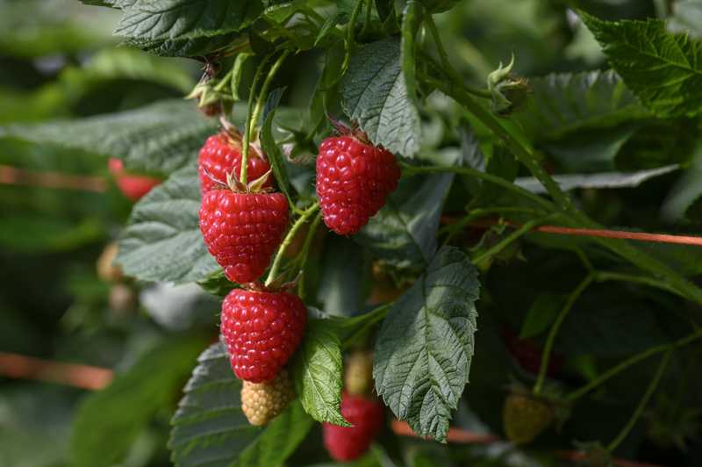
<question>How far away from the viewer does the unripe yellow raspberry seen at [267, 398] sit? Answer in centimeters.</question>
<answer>34.8 cm</answer>
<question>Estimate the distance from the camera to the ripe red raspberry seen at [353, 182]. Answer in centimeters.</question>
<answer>32.2 cm</answer>
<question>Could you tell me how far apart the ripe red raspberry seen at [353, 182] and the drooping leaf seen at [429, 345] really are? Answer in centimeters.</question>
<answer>4.8 cm</answer>
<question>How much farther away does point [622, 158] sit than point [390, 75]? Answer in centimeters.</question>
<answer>11.1 cm</answer>
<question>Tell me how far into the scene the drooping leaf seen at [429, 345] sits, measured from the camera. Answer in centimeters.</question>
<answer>33.5 cm</answer>
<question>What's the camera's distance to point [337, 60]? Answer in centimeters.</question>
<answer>32.8 cm</answer>
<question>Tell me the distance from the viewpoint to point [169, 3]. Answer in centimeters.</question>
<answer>31.5 cm</answer>
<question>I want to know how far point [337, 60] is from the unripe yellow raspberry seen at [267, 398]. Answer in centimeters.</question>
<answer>9.2 cm</answer>
